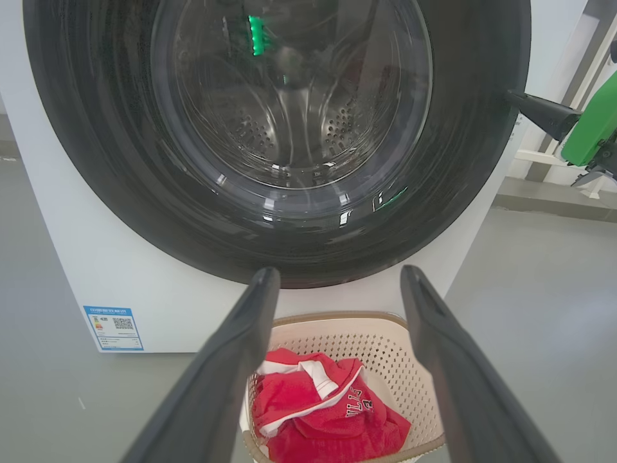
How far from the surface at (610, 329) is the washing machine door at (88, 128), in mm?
1264mm
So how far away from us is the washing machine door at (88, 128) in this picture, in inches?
13.5in
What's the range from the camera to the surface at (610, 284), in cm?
98.9cm
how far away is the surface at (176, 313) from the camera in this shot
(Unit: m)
0.536m
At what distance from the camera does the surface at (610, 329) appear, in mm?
797mm
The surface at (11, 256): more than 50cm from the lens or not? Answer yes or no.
yes
